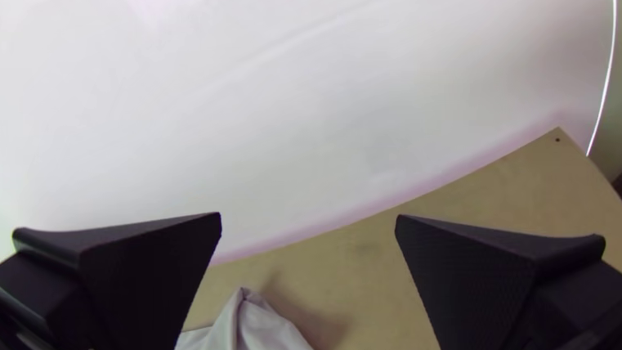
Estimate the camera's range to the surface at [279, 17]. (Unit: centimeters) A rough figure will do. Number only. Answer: 20
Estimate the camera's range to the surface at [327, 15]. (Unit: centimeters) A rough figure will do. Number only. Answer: 21
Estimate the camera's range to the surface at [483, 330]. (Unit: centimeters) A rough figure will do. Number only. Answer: 5
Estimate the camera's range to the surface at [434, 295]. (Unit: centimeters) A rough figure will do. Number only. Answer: 8
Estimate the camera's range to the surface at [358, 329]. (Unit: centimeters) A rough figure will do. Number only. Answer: 25
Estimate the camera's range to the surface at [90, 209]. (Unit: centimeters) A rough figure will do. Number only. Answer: 32
